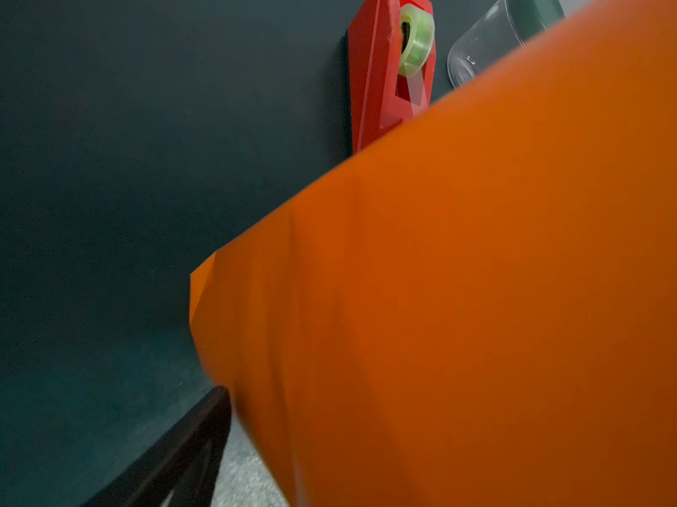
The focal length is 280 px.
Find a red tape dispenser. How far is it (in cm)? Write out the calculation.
Pixel: (392, 53)
Edge pixels: (349, 76), (433, 73)
Size in the image = √((433 − 349)² + (76 − 73)²) = 84 px
Real size ≈ 7.7 cm
Depth = focal length × real size / size in the image = 280 × 7.7 / 84 = 25.7 cm
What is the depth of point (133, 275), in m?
0.167
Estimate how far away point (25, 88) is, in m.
0.158
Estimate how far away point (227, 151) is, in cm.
21.0
